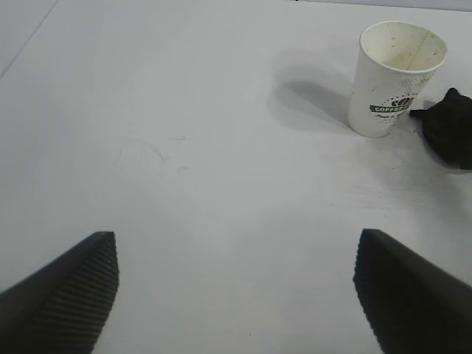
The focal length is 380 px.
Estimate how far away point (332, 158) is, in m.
0.46
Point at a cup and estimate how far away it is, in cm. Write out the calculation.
Location: (400, 53)
Opposite edges: (359, 55), (415, 97)
Apparent size = √((415 − 359)² + (97 − 55)²) = 70 px
True size ≈ 7.5 cm
Distance from the camera = focal length × true size ÷ apparent size = 380 × 7.5 ÷ 70 = 40.7 cm
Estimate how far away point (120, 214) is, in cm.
41.0
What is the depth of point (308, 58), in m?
0.56
